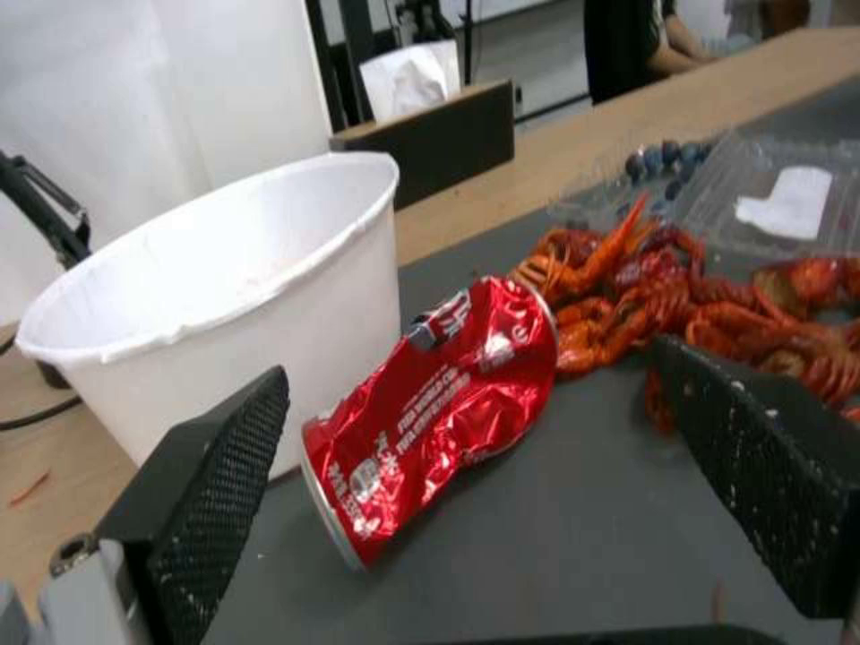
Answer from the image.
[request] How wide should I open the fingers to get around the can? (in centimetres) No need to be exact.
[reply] 6 centimeters
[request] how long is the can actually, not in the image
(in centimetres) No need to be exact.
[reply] 13 centimeters
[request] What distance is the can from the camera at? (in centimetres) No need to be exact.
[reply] 19 centimeters
